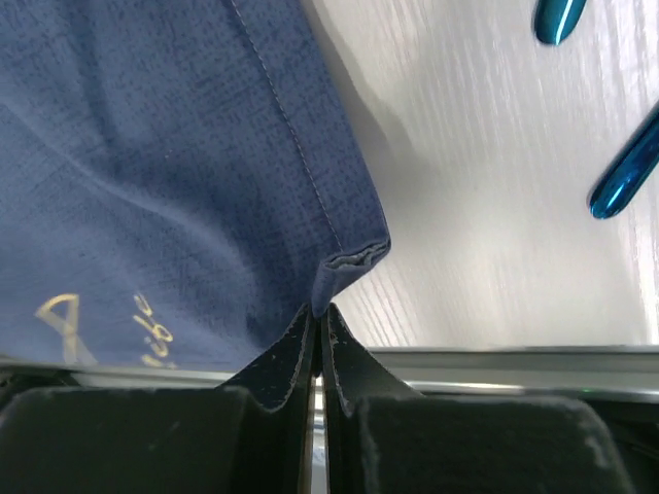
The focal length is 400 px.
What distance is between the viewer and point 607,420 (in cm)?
18.9

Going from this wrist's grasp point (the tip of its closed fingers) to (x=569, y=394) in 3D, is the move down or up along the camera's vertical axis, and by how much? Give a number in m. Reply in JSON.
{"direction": "down", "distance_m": 0.050}

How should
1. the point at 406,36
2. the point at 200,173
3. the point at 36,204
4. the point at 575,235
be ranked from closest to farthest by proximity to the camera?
1. the point at 406,36
2. the point at 575,235
3. the point at 200,173
4. the point at 36,204

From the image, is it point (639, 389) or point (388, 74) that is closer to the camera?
point (388, 74)

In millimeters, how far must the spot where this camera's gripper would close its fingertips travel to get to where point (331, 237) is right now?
30

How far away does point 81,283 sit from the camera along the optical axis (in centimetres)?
25.0

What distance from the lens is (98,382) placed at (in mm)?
432

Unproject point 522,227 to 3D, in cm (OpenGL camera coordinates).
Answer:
(7.4, 0.9, -15.4)

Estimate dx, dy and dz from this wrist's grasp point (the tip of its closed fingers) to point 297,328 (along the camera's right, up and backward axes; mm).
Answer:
(-5, -1, 38)

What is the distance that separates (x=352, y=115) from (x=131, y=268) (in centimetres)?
15.0

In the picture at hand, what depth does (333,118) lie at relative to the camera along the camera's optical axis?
0.470 ft

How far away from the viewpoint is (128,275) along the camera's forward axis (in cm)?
22.5

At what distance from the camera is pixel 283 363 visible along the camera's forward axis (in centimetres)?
8.7

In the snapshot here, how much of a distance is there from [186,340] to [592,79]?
0.737 ft

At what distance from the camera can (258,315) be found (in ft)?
0.654

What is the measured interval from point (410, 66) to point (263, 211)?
0.080 metres

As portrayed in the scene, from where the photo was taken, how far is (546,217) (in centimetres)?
14.8

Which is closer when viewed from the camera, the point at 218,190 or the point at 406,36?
the point at 406,36

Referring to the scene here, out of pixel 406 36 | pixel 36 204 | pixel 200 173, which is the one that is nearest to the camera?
pixel 406 36

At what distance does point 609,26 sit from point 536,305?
0.110 meters

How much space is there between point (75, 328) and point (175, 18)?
0.788 feet

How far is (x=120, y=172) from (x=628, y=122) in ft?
0.636

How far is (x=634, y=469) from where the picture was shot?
6.89 inches

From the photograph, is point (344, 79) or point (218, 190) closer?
point (344, 79)

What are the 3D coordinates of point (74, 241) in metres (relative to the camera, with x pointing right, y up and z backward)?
(-0.144, 0.005, -0.226)

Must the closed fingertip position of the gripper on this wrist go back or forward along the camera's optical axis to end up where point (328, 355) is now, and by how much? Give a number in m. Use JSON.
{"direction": "back", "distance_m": 0.056}

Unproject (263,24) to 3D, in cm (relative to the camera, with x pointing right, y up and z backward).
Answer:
(-2.2, 7.5, -13.2)
